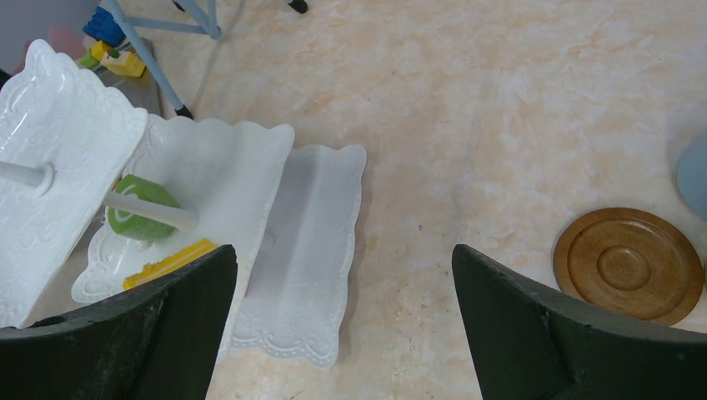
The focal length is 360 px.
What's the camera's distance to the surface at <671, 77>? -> 35.8 cm.
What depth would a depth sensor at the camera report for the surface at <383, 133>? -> 44.2 cm.
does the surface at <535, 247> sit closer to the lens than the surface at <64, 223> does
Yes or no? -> No.
